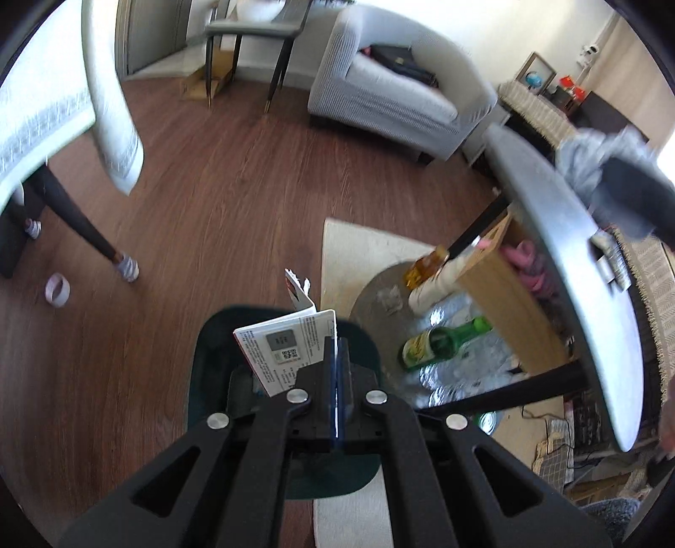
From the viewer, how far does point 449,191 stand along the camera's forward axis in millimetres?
1124

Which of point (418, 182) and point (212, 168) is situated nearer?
point (212, 168)

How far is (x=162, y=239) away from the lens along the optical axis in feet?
1.89

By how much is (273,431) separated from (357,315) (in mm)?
445

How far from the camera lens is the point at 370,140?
1.11 m

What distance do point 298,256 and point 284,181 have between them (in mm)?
297

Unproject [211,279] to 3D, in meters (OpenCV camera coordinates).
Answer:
(-0.297, 0.001, 0.575)

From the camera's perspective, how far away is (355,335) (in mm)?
325

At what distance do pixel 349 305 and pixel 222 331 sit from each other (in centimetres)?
39.2

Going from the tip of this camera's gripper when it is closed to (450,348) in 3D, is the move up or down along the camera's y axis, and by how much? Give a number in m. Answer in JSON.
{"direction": "down", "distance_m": 0.078}

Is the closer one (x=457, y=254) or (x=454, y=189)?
(x=457, y=254)

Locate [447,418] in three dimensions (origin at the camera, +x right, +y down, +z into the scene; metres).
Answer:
(0.034, 0.042, 0.065)

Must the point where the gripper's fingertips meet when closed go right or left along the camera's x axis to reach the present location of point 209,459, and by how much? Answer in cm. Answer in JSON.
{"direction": "left", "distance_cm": 3.1}

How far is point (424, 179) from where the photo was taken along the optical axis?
1091 mm

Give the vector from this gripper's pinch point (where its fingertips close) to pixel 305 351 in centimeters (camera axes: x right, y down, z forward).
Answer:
(-1.5, 0.2, -0.4)

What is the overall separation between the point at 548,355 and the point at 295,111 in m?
1.33

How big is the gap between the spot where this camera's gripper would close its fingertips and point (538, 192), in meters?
0.22

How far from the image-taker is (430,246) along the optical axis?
0.87m

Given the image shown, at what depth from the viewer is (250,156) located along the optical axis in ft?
2.69

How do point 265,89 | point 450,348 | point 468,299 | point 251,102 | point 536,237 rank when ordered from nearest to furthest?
1. point 536,237
2. point 450,348
3. point 468,299
4. point 251,102
5. point 265,89

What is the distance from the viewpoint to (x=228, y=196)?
2.310 ft

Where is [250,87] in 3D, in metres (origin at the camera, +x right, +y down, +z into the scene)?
(-0.477, -1.083, 1.113)

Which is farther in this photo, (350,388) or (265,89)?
(265,89)

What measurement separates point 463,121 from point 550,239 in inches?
40.34

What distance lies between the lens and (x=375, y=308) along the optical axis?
51.8 centimetres

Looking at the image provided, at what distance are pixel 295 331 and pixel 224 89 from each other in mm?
1522

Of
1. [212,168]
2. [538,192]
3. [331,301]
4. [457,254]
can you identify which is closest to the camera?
[538,192]
